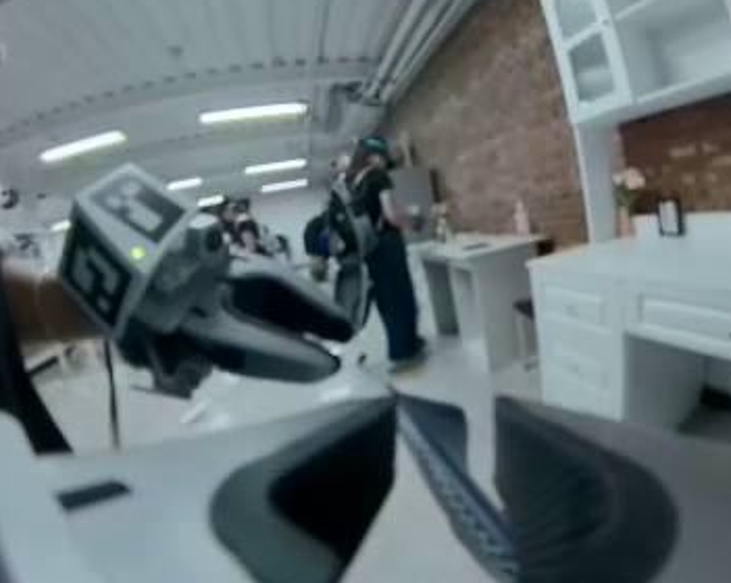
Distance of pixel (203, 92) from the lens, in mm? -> 2870 millimeters.
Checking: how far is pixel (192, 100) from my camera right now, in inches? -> 126.2 inches.
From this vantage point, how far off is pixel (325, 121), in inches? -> 174.0 inches.
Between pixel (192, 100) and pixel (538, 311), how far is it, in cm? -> 418.4 centimeters.
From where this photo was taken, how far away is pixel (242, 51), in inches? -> 100.9 inches.
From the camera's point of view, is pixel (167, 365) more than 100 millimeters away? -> Yes.
